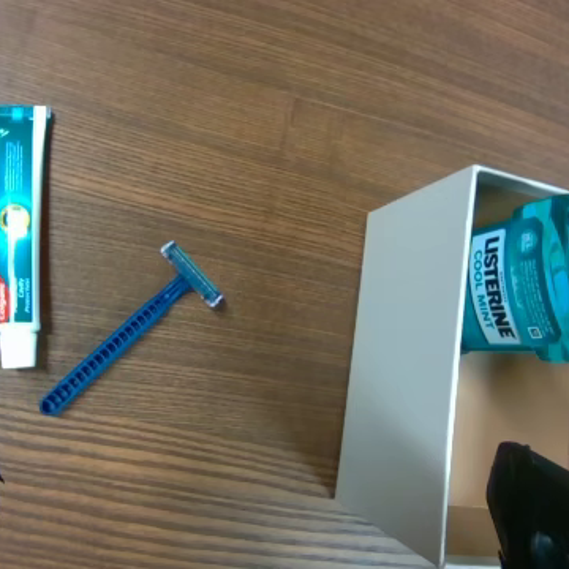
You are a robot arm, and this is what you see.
(1) How far across, left or right, is the blue razor at pixel 190,282 from the jaws?
A. right: 1.2 inches B. left: 1.2 inches
Solution: B.
(2) The teal toothpaste tube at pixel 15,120: nearer than 24 inches to the end effector's fingertips?
A. Yes B. No
Solution: A.
(3) fingertips to the bottle at pixel 566,271 under 20 inches?
A. No B. Yes
Solution: B.
(4) How far ahead, along the approach direction, is the blue razor at pixel 190,282 from the gripper fingers?
A. 7.5 inches B. 11.2 inches C. 16.8 inches D. 25.1 inches
Solution: A.
